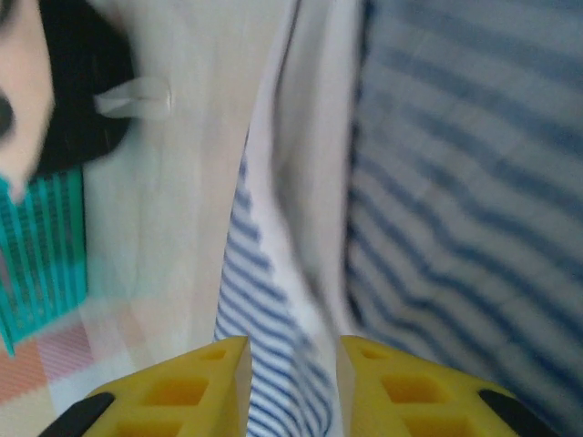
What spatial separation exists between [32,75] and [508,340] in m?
0.219

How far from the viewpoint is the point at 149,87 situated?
7.92 inches

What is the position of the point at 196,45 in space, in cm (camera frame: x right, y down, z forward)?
(-4.0, -7.7, 15.7)

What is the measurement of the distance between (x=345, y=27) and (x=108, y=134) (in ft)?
0.543

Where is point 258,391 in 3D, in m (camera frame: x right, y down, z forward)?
(-0.014, 0.080, 0.167)

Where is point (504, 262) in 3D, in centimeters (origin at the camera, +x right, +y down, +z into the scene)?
(4.8, 1.0, 7.9)

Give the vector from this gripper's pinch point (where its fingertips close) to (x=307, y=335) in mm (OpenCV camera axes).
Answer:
(6, 8, 39)

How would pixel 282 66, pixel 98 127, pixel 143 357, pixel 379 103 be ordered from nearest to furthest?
pixel 379 103
pixel 282 66
pixel 98 127
pixel 143 357

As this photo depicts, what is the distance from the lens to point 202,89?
0.161 meters

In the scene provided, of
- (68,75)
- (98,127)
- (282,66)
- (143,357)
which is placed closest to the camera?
(282,66)

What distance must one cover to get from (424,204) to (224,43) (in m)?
0.103

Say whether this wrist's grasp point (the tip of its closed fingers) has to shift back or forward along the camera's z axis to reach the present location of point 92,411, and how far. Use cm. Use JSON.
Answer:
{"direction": "back", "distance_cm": 3.5}

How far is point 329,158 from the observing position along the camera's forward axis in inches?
4.37

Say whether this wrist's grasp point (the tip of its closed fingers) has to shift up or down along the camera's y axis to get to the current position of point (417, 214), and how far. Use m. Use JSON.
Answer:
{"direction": "up", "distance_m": 0.036}

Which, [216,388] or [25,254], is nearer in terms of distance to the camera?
[216,388]

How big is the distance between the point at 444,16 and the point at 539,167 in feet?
0.126

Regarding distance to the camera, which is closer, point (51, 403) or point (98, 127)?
point (98, 127)

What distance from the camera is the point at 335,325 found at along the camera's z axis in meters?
0.124

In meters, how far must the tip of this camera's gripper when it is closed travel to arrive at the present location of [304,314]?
0.036

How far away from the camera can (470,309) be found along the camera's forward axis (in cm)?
8.8

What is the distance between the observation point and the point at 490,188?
0.078m

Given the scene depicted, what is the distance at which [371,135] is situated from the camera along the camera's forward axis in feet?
0.325

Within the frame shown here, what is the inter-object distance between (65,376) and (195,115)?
0.728 m

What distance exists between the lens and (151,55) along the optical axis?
7.65 inches

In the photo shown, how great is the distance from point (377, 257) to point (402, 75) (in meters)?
0.050

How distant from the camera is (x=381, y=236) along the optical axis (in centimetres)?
10.4

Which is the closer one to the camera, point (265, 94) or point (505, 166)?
point (505, 166)
